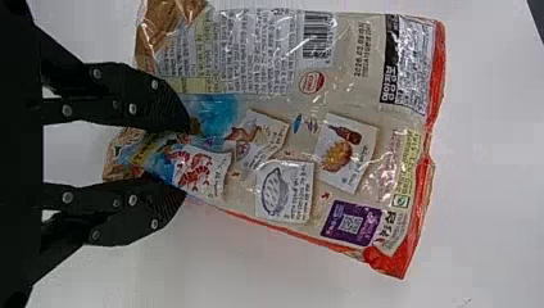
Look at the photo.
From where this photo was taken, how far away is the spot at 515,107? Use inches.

12.7 in from the camera.

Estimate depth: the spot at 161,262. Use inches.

Its depth is about 7.0 in.

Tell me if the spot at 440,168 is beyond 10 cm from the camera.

Yes.

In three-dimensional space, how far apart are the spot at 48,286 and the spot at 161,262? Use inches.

Straight line: 2.4 in.

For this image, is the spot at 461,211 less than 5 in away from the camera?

No.

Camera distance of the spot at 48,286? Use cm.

It's about 16.2 cm away.

